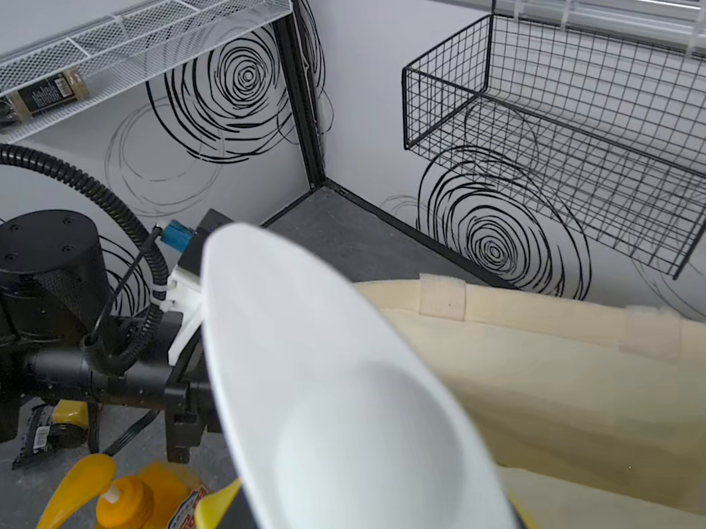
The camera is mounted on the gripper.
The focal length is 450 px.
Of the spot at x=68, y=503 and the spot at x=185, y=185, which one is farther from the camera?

spot at x=185, y=185

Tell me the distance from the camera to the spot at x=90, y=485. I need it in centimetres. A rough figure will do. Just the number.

32

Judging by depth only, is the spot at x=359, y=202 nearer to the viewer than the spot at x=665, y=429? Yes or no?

no

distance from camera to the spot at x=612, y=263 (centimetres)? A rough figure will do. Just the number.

58

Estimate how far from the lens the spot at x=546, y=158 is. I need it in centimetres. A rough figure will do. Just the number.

57

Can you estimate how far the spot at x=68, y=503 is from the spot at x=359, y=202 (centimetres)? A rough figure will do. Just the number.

68

